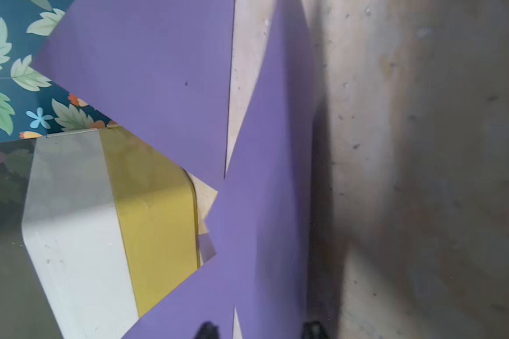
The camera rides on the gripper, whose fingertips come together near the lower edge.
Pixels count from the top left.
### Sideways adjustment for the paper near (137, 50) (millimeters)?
left 59

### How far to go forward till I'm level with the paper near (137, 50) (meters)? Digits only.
0.096

